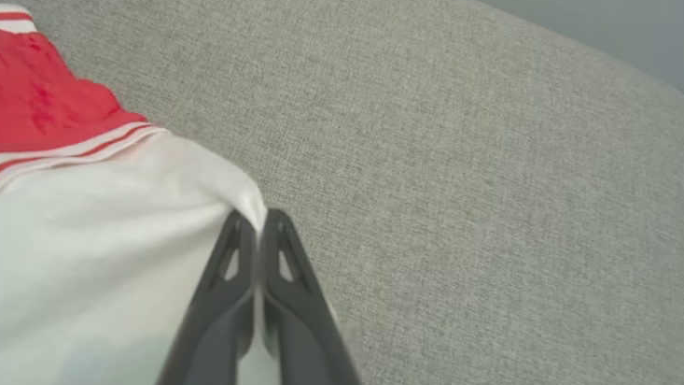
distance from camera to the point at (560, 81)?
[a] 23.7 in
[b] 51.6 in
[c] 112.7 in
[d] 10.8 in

[d]

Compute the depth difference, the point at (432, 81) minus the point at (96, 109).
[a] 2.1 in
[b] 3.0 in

[b]

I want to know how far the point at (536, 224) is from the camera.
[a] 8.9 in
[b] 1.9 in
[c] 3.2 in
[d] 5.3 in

[a]

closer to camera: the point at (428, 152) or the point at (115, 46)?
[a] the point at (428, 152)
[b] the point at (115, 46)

[b]

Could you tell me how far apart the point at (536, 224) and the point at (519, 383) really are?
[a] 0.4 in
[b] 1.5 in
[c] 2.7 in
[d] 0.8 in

[c]

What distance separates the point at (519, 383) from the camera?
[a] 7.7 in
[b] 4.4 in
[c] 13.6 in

[a]

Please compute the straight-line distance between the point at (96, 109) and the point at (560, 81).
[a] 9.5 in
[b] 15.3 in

[a]

